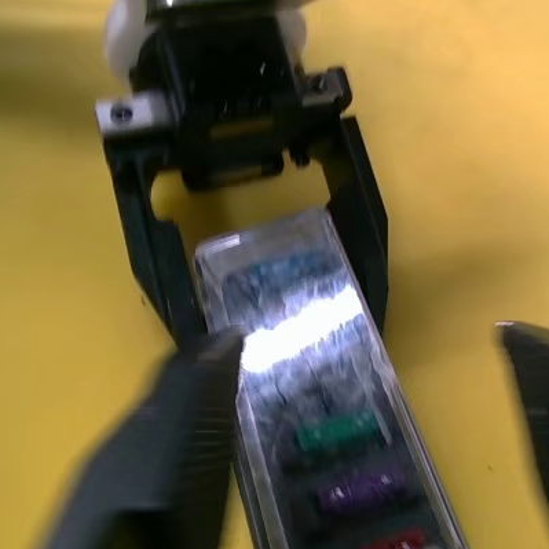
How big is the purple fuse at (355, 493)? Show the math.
Physical size ≈ 2.0 cm
Opposite edges: (318, 503), (405, 482)
Size in the image = √((405 - 318)² + (503 - 482)²) = 89 px
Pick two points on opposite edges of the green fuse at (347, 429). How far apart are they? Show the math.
Physical size ≈ 1.9 cm
Opposite edges: (298, 442), (378, 422)
Size in the image = √((378 - 298)² + (442 - 422)²) = 82 px
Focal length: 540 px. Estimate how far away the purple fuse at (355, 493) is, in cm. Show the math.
Depth = focal length · physical size / size in the image = 540 · 2.0 / 89 = 12.1 cm
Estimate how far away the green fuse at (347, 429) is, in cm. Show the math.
Depth = focal length · physical size / size in the image = 540 · 1.9 / 82 = 12.5 cm
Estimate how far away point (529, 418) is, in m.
0.099
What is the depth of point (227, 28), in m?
0.148
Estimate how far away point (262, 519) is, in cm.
11.5
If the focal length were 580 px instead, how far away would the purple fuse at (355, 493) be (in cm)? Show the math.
Depth = focal length · physical size / size in the image = 580 · 2.0 / 89 = 13.0 cm
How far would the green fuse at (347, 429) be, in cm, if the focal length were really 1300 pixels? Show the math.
Depth = focal length · physical size / size in the image = 1300 · 1.9 / 82 = 30.1 cm
